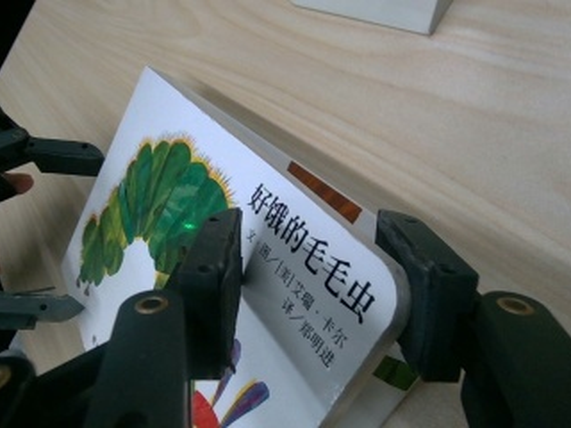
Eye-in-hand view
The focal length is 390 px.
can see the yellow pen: No
book visible: Yes
nearest pick (the spot at (329, 288), the spot at (122, 52)): spot at (329, 288)
